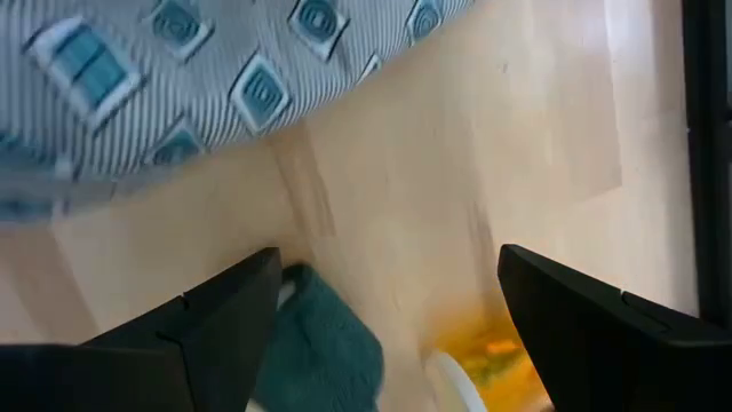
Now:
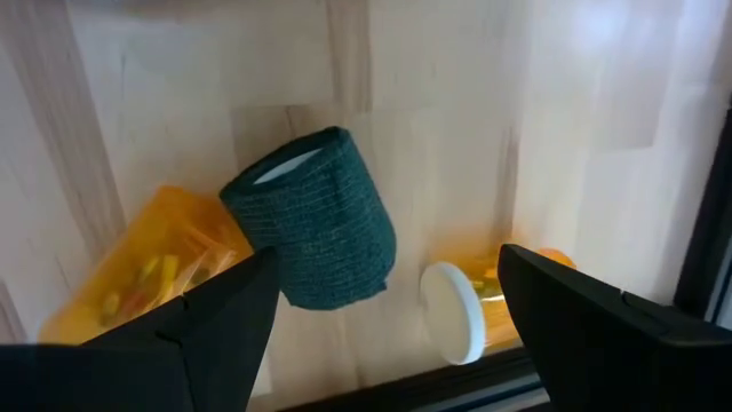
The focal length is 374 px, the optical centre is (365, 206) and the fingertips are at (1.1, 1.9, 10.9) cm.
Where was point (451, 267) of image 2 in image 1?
[447, 358]
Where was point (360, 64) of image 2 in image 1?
[315, 194]
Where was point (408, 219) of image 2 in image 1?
[396, 315]
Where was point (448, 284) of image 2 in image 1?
[448, 381]
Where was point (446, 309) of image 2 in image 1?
[451, 405]
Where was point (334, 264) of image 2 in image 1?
[323, 407]
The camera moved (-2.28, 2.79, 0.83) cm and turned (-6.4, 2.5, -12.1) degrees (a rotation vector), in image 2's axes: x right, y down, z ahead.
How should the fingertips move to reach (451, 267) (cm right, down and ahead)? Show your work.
Match in image 1: (447, 358)
Lens distortion: small
Without the rotation = (447, 358) rotated by (6.4, -2.5, 12.1) degrees = (400, 322)
Shift in y = 322 - 267 = 55 px
Pixels from centre = 322 - 206 = 116 px
Depth = (focal length * move down - pixels from centre * move ahead) / shift = (374 * 2.79 - 116 * 0.83) / 55 = (1043.46 - 96.28) / 55 = 947.18 / 55 = 17.2 cm
Right of the camera = (x - centre x) * depth / focal length = (451 - 365) * 17.2 / 374 = 4.0 cm
Down from the camera = (y - centre y) * depth / focal length = (267 - 206) * 17.2 / 374 = 2.8 cm
From the fingertips = (right, down, depth) - fingertips = (4.0, 2.8, 17.2) - (1.1, 1.9, 10.9) = (2.9, 0.9, 6.3) cm
Would the fingertips close on that exact spot? no
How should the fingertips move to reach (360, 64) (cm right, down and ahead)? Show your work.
Match in image 1: (315, 194)
Lens distortion: small
Without the rotation = (315, 194) rotated by (6.4, -2.5, 12.1) degrees = (306, 140)
Shift in y = 140 - 64 = 76 px
Pixels from centre = 140 - 206 = -66 px
Depth = (focal length * move down - pixels from centre * move ahead) / shift = (374 * 2.79 - (-66) * 0.83) / 76 = (1043.46 - (-54.78)) / 76 = 1098.24 / 76 = 14.5 cm
Right of the camera = (x - centre x) * depth / focal length = (360 - 365) * 14.5 / 374 = -0.2 cm
Down from the camera = (y - centre y) * depth / focal length = (64 - 206) * 14.5 / 374 = -5.5 cm
From the fingertips = (right, down, depth) - fingertips = (-0.2, -5.5, 14.5) - (1.1, 1.9, 10.9) = (-1.3, -7.4, 3.6) cm
Would the fingertips close on that exact spot? no
